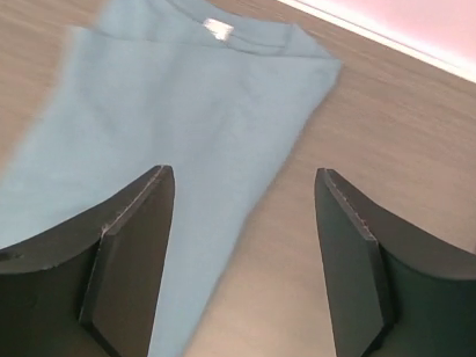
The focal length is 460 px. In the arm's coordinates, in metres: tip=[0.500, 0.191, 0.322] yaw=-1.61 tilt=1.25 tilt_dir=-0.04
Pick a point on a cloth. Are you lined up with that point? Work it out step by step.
Cloth: pixel (190, 86)
Spot straight below the gripper: (250, 257)
Offset right in the picture ~ -0.063 m
Offset up in the picture ~ 0.174 m
Picture right, in the arm's axes = (cos(yaw), sin(yaw)) = (cos(-1.61), sin(-1.61)) = (-0.039, -0.999)
Picture up, in the arm's axes = (-sin(yaw), cos(yaw)) = (0.999, -0.039)
Move = offset right * picture right + offset up * picture up = -0.063 * (-0.039, -0.999) + 0.174 * (0.999, -0.039) = (0.176, 0.056) m
New position = tip + move = (0.500, 0.191) + (0.176, 0.056) = (0.676, 0.247) m
Length of the move = sqrt(0.176**2 + 0.056**2) = 0.185 m
Lined up (within 0.02 m)? 0.185 >= 0.02, so no
